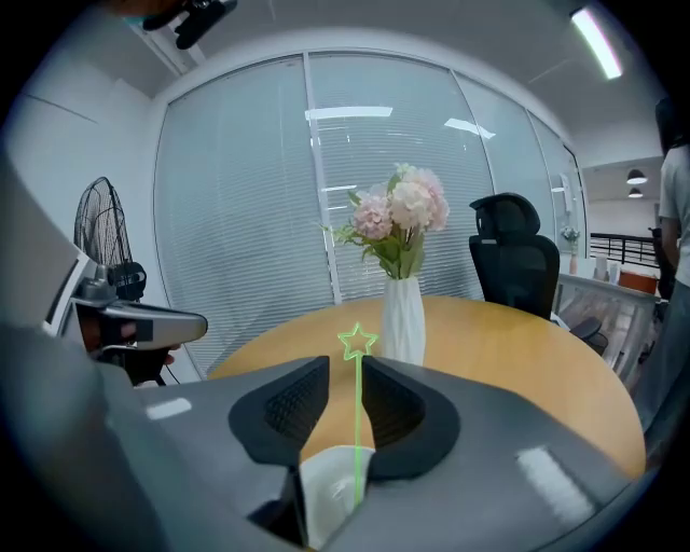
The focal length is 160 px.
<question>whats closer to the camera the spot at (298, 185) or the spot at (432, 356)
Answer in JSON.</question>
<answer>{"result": "spot at (432, 356)"}</answer>
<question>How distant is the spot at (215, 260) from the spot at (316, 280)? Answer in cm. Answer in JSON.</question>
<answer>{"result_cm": 56.6}</answer>
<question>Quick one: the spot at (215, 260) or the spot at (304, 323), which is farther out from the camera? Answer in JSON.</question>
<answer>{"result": "spot at (215, 260)"}</answer>
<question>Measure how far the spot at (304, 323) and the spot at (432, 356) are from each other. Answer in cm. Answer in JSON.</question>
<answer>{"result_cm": 46.6}</answer>
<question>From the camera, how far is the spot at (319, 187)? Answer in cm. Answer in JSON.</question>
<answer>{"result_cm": 72.0}</answer>
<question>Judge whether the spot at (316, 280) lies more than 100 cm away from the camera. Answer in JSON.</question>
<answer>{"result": false}</answer>
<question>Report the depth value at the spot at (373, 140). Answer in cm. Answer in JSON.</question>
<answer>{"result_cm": 69.6}</answer>
